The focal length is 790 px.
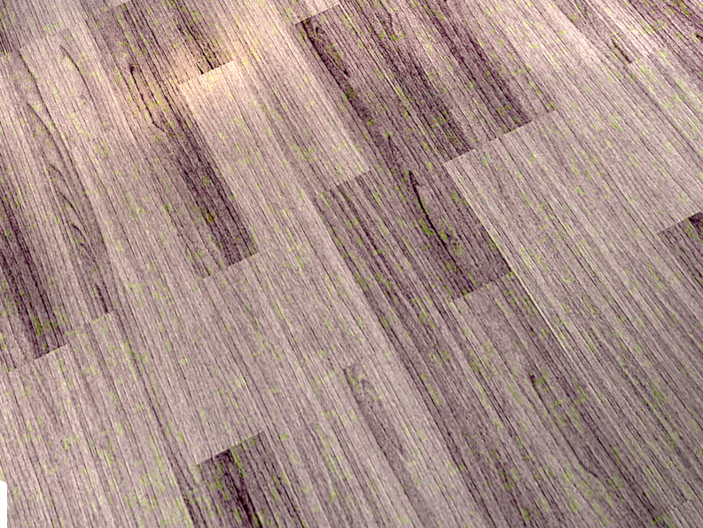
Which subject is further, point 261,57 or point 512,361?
point 261,57

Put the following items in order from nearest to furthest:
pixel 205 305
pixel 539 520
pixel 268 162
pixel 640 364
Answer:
1. pixel 539 520
2. pixel 640 364
3. pixel 205 305
4. pixel 268 162

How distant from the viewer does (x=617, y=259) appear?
132 centimetres

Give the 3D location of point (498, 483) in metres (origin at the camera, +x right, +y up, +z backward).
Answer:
(0.22, -0.33, -1.20)

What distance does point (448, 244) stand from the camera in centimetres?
136

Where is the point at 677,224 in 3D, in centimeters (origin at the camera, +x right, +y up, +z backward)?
(55, 7, -134)

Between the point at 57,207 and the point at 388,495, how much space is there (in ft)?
2.60

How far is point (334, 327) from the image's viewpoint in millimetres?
1311

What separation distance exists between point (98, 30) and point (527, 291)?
3.31 ft

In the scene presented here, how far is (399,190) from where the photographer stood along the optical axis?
1.40 metres

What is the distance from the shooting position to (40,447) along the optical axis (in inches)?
49.7

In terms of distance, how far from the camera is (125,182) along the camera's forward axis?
1.45m

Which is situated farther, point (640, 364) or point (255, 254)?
point (255, 254)

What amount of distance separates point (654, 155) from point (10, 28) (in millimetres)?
1304

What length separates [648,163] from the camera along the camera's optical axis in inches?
54.7

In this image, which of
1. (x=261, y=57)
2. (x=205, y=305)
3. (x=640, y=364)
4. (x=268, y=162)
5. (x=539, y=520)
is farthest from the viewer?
(x=261, y=57)

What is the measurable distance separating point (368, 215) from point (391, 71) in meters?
0.31

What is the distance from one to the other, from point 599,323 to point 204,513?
0.69 metres

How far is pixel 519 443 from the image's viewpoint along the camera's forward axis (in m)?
1.22

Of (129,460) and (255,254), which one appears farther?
(255,254)

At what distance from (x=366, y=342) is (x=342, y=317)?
0.19 feet

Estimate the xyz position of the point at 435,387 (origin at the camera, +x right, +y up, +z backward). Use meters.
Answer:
(0.13, -0.20, -1.26)

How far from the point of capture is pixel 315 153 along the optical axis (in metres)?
1.44
